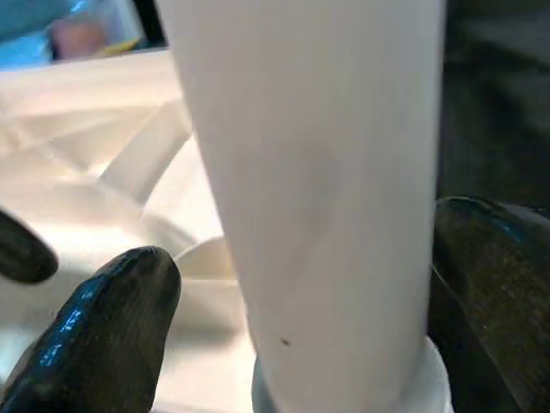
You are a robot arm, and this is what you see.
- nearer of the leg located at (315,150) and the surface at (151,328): The leg located at (315,150)
